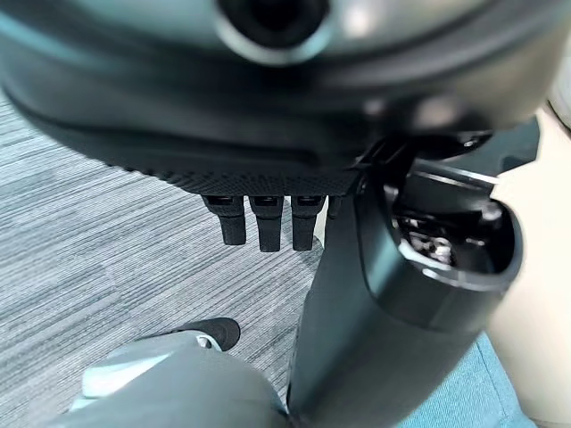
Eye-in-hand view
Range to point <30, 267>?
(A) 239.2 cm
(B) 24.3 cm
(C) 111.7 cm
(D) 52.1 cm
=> (D) 52.1 cm
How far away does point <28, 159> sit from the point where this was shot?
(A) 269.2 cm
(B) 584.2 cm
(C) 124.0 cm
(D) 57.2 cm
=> (D) 57.2 cm
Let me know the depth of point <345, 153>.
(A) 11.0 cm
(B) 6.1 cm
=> (B) 6.1 cm
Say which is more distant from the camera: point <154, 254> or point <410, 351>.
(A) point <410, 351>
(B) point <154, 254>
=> (B) point <154, 254>
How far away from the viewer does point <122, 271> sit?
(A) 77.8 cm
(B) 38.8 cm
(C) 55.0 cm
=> (C) 55.0 cm
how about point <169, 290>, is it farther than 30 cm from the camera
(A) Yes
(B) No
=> (A) Yes
